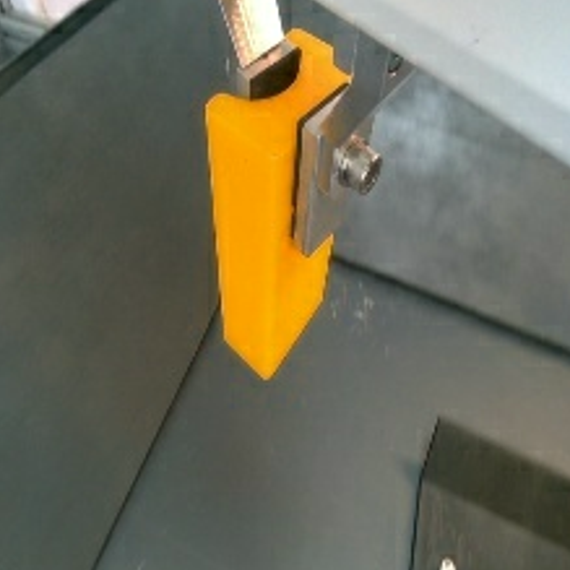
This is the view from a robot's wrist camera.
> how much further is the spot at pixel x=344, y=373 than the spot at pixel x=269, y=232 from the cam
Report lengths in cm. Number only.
24.1
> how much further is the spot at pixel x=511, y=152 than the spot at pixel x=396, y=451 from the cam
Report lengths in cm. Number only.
5.9
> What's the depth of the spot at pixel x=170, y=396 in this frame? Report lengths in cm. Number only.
33.7
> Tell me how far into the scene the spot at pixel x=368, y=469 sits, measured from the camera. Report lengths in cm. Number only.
33.4
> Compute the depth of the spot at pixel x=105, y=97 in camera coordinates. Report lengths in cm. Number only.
32.6
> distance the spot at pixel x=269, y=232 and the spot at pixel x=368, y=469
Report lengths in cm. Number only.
24.7
